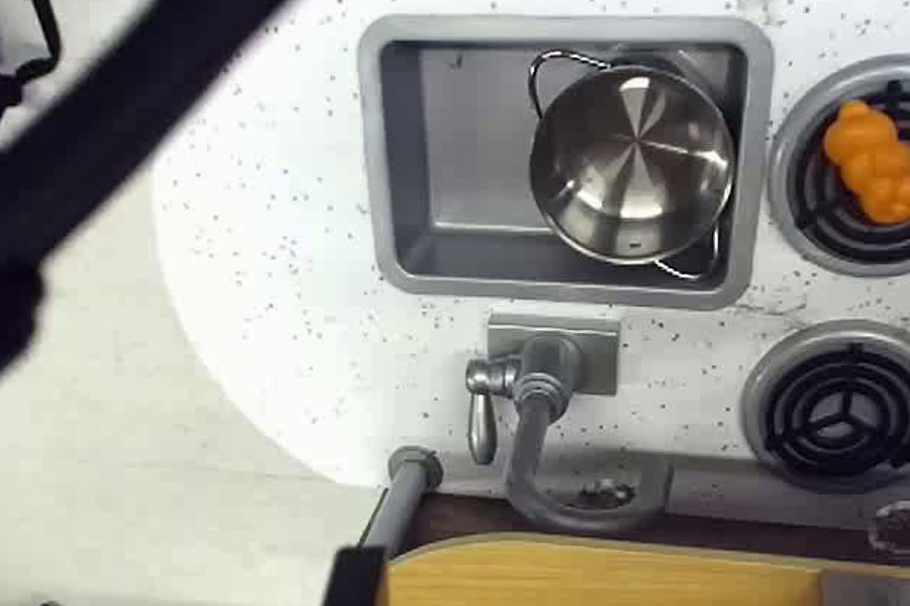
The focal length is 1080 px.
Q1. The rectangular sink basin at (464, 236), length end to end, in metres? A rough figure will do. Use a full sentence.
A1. The overall length of the rectangular sink basin at (464, 236) works out to 0.25 m.

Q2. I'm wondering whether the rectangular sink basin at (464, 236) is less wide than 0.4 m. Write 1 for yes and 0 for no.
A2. 1

